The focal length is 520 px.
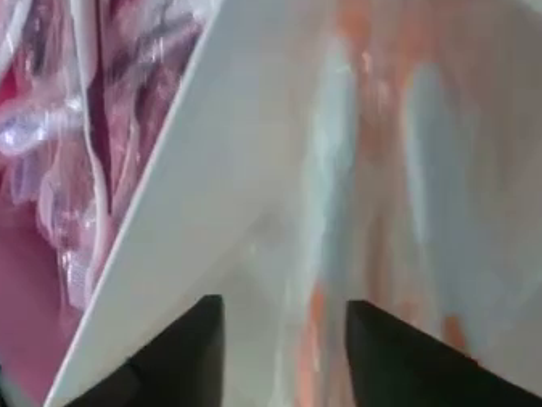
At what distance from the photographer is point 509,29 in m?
0.139

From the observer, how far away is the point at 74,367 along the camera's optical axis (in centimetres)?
15.4

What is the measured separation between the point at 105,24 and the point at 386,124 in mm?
109

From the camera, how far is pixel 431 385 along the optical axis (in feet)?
0.228

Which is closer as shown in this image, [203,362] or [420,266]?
[203,362]

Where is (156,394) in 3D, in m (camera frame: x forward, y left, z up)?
(0.064, 0.014, -0.024)

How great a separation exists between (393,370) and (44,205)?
0.209m

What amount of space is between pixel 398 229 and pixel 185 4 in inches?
3.66

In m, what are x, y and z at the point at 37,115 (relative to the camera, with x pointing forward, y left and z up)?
(0.209, 0.096, 0.036)

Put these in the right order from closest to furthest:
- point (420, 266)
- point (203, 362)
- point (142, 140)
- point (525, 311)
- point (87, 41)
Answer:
point (203, 362)
point (420, 266)
point (525, 311)
point (87, 41)
point (142, 140)

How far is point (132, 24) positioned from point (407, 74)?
0.313ft

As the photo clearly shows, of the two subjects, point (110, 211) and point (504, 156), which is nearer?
point (504, 156)

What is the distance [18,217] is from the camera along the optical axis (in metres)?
0.251

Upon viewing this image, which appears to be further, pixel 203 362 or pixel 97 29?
pixel 97 29

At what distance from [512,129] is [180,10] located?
0.103 meters

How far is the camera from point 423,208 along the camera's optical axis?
133mm

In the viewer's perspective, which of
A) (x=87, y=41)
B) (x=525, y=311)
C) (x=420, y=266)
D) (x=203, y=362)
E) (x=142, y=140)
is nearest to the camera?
(x=203, y=362)

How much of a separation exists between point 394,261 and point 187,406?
81 mm

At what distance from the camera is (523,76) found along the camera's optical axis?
14.0 centimetres

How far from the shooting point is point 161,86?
0.615 feet

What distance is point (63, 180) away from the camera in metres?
0.232

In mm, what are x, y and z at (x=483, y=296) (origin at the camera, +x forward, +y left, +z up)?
(153, -61, -27)

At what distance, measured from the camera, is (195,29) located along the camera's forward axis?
16.6 centimetres
